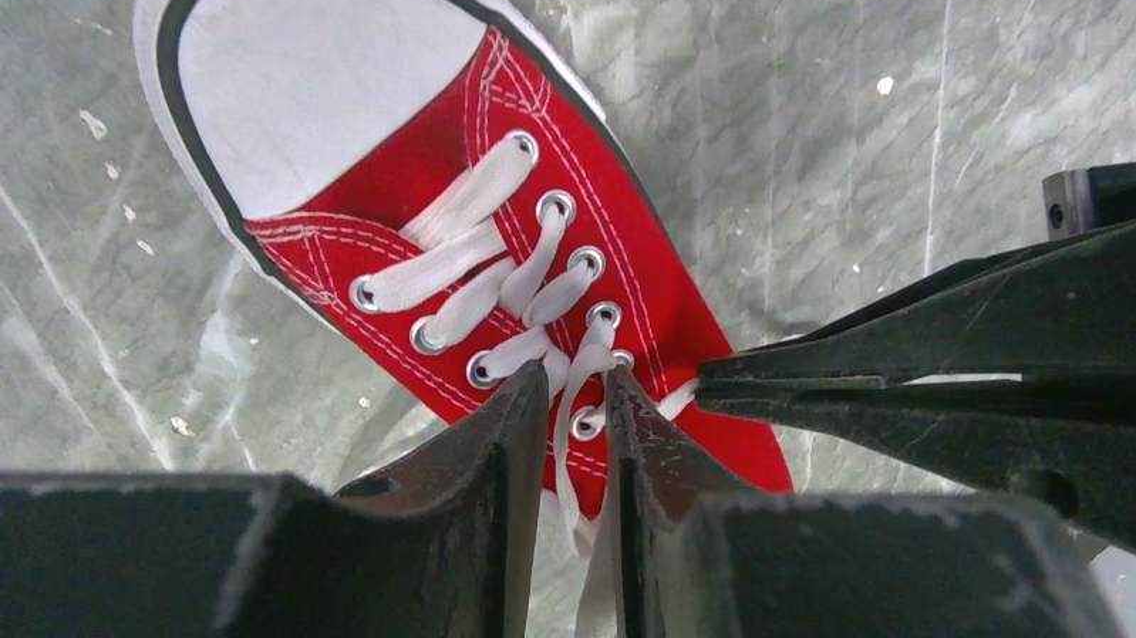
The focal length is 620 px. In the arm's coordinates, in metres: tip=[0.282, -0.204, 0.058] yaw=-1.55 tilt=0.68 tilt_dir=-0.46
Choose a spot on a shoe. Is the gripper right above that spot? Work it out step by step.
Shoe: pixel (391, 141)
Going straight down, the gripper lands at: (563, 357)
Gap right in the image ≈ -0.038 m
Gap up in the image ≈ 0.055 m
Image right, in the arm's axes = (cos(yaw), sin(yaw)) = (cos(-1.55), sin(-1.55)) = (0.021, -1.000)
Image up, in the arm's axes = (-sin(yaw), cos(yaw)) = (1.000, 0.021)
Move = gap right × image right + gap up × image up = -0.038 × (0.021, -1.000) + 0.055 × (1.000, 0.021) = (0.054, 0.039) m
Goal = tip + move = (0.282, -0.204) + (0.054, 0.039) = (0.336, -0.165) m
Length of the move = √(0.054² + 0.039²) = 0.067 m
Lined up (within 0.02 m)? 0.067 ≥ 0.02, so no
